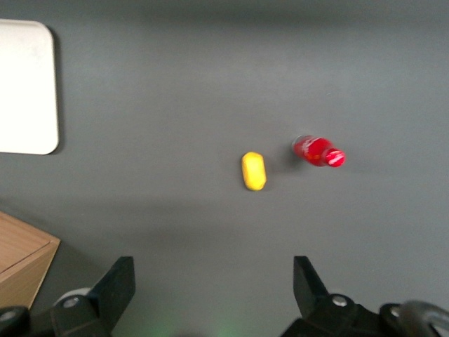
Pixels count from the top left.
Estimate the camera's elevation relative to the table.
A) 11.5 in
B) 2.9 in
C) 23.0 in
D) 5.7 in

C

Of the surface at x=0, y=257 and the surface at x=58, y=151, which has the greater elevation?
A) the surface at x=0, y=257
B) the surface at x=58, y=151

A

